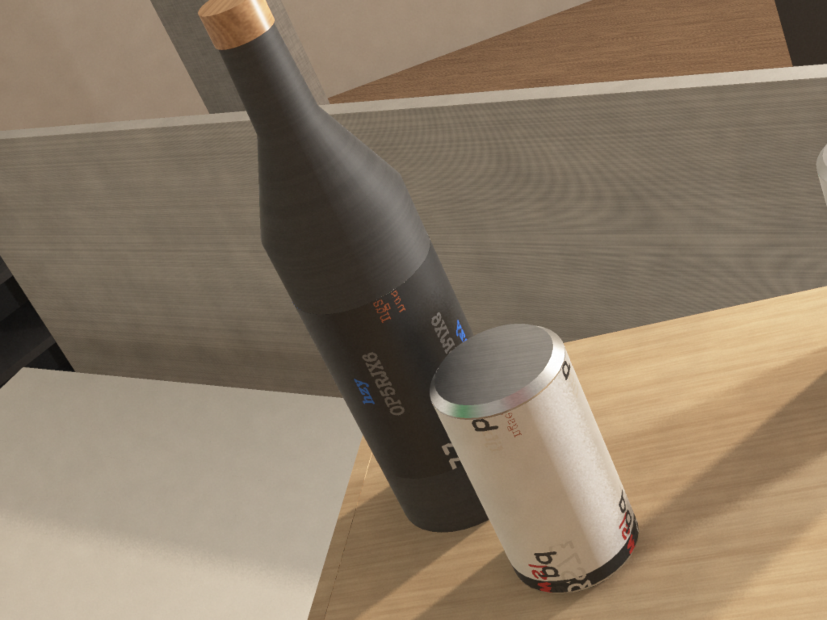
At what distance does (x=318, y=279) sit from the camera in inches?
26.62

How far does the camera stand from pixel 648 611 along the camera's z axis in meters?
0.66

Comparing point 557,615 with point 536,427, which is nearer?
point 536,427

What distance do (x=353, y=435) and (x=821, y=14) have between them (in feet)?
5.61

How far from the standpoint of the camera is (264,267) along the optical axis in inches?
63.32

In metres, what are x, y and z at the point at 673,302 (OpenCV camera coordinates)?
(0.238, -0.007, 1.301)

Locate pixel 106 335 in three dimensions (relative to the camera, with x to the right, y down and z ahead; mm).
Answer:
(-412, 34, 1903)

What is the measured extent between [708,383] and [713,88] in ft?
1.36

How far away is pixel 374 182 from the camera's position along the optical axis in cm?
67.2

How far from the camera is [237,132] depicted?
4.848 ft

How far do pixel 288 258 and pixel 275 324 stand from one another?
1.00 m

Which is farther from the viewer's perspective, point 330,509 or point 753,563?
point 330,509

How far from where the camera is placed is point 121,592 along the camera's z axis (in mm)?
1430

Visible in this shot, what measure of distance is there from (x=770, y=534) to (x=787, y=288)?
583 millimetres

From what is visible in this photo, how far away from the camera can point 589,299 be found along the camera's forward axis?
4.454 ft

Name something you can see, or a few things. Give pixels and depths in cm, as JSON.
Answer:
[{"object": "can", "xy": [535, 457], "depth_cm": 63.9}]

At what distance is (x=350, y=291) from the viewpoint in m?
0.68

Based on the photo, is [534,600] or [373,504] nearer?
[534,600]
